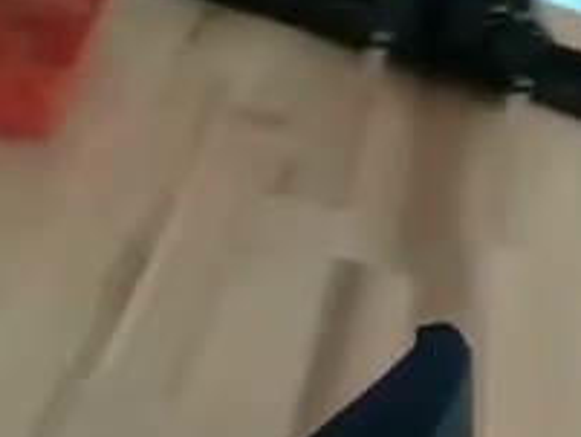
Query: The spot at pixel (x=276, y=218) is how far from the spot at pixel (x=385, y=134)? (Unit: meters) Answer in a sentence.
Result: The distance of the spot at pixel (x=385, y=134) from the spot at pixel (x=276, y=218) is about 0.118 m.
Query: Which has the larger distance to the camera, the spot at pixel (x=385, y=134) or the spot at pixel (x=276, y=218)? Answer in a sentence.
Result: Of the spot at pixel (x=385, y=134) and the spot at pixel (x=276, y=218), the camera is farther from the spot at pixel (x=385, y=134).
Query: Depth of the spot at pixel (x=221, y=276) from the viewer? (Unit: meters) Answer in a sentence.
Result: The distance from the camera to the spot at pixel (x=221, y=276) is 0.489 m.
